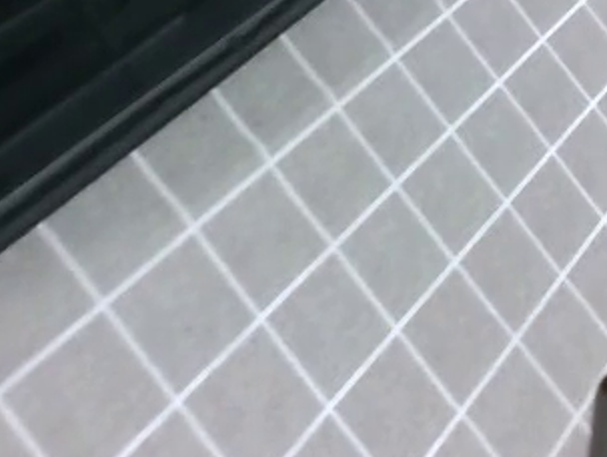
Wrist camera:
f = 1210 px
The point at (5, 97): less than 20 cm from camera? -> nope
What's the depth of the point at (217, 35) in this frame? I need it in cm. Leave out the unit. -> 45.5
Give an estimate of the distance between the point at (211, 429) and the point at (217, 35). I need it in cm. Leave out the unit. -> 15.0
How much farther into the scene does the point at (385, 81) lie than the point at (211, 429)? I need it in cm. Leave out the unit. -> 11.7
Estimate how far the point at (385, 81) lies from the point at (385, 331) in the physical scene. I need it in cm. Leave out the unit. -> 11.6
